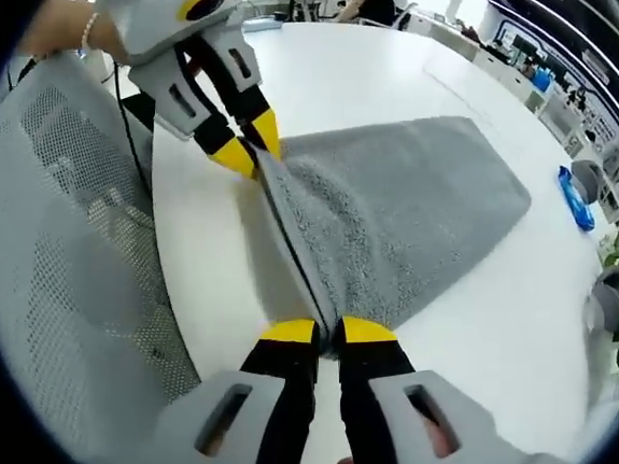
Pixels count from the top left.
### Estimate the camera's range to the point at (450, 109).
about 0.312 m

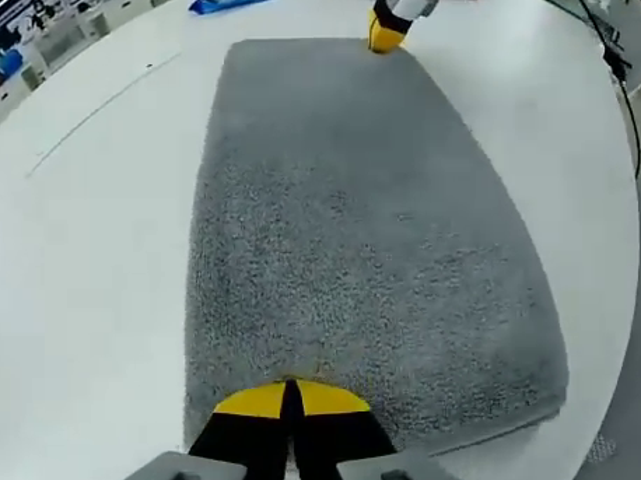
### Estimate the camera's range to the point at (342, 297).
about 0.123 m

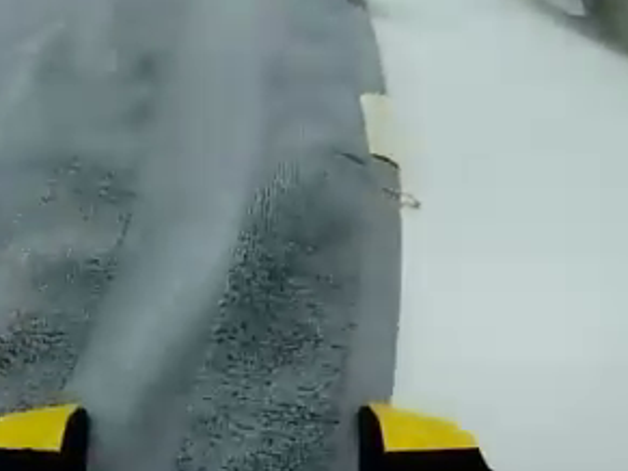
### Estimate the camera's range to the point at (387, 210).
about 0.169 m

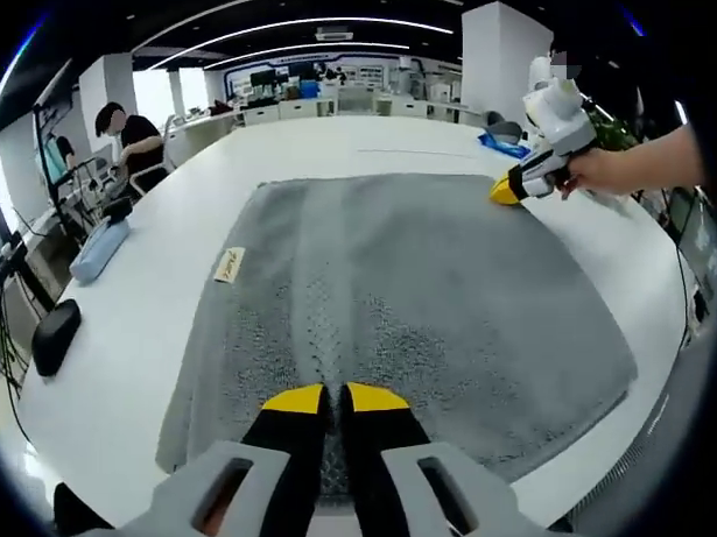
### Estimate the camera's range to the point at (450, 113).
about 3.309 m

